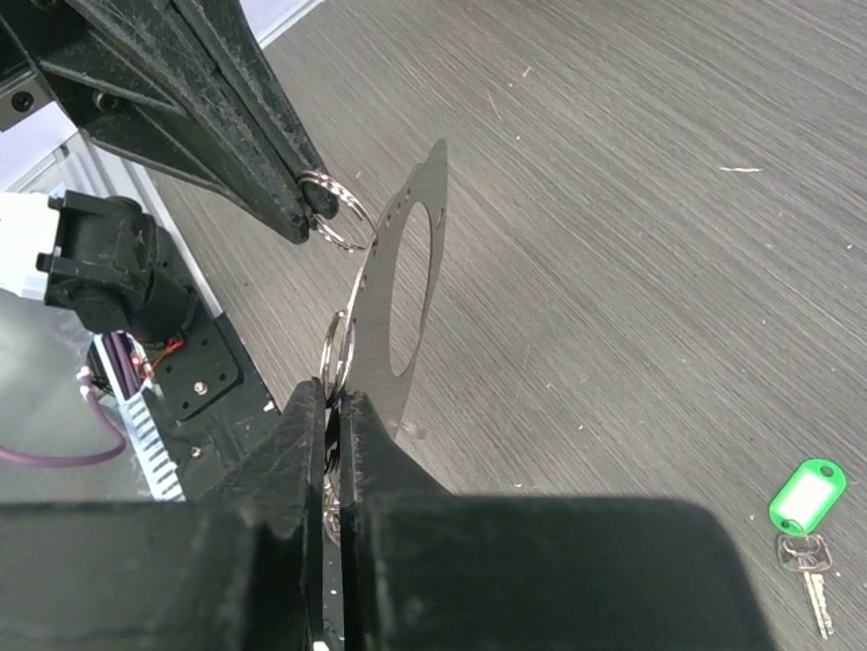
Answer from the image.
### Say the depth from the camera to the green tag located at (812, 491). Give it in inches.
The green tag located at (812, 491) sits about 12.9 inches away.

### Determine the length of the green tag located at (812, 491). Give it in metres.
I'd guess 0.047 metres.

